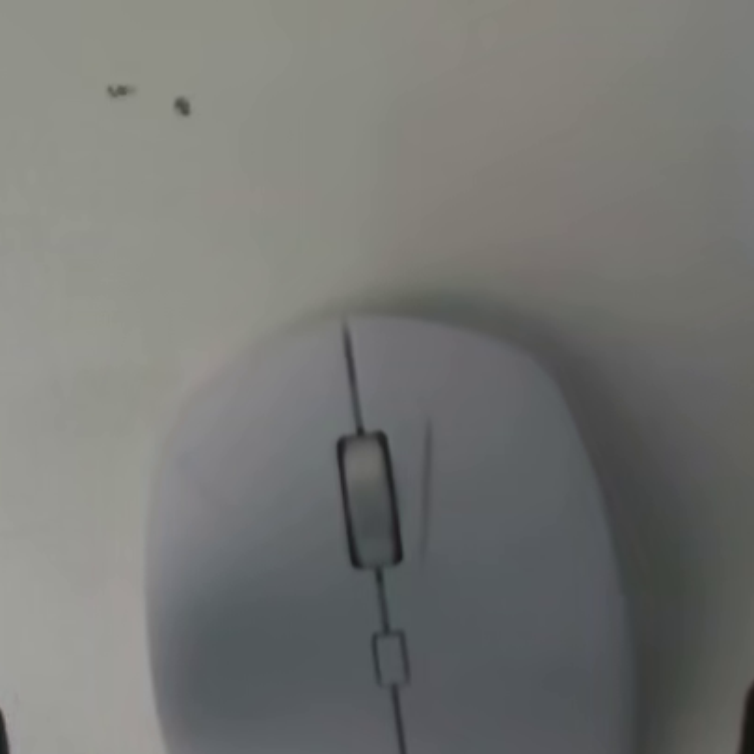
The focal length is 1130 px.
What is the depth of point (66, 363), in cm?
15.9
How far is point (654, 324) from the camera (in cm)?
15.8
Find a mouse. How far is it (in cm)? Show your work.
Location: (390, 641)
Opposite edges: (148, 604), (626, 604)
Apparent size = 626 - 148 = 478 px
Actual size ~ 6.0 cm
Distance from the camera = focal length * actual size / apparent size = 1130 * 6.0 / 478 = 14.2 cm
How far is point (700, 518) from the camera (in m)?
0.161
